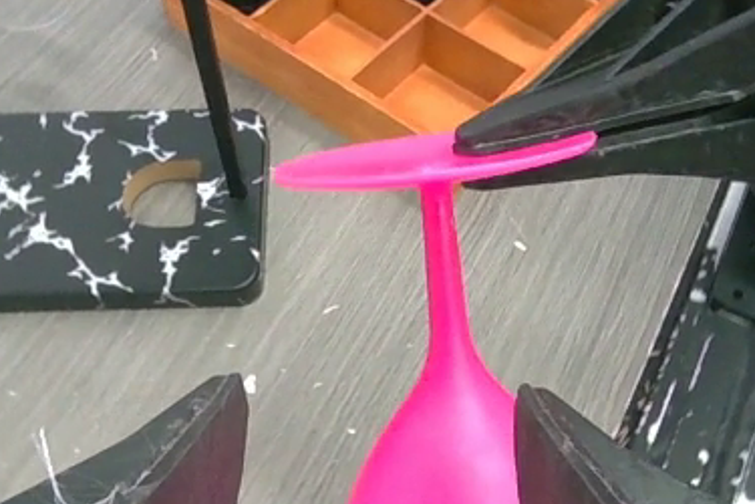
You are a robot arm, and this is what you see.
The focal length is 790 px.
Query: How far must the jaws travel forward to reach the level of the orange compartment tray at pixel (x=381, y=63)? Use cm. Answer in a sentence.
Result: I'd say 36.5 cm.
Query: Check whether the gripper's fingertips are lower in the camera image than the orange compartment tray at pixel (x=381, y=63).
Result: Yes.
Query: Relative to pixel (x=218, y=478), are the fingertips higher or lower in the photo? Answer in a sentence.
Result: The fingertips are higher in the photo.
